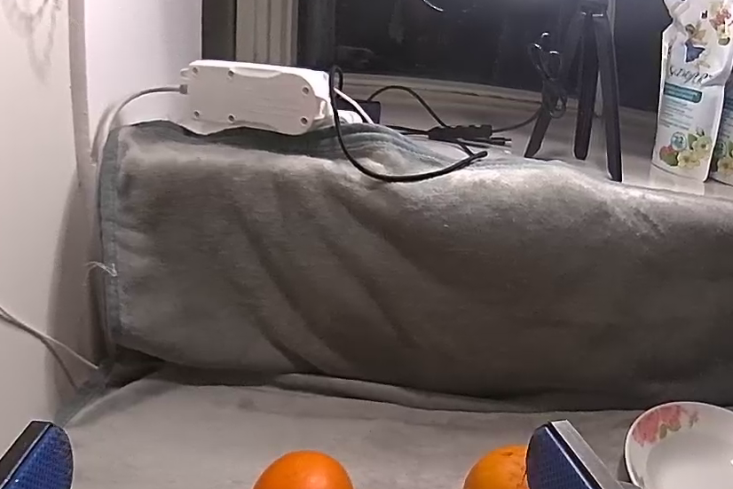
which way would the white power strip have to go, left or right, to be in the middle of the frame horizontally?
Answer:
Right
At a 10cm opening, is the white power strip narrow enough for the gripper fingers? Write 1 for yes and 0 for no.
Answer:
1
